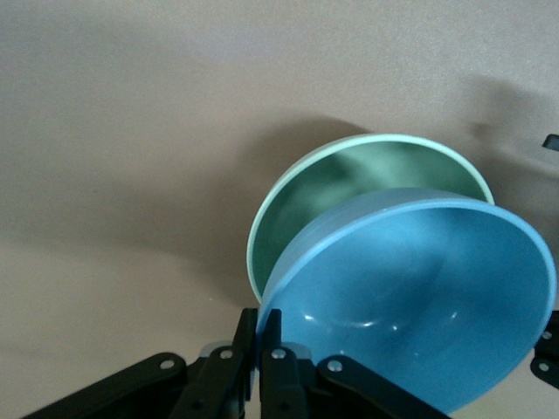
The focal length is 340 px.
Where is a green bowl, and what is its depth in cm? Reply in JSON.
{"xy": [352, 166], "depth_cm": 19.6}
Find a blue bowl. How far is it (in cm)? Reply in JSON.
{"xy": [428, 285], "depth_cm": 18.8}
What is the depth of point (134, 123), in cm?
19.7
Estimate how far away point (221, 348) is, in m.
0.121
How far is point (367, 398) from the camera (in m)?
0.094
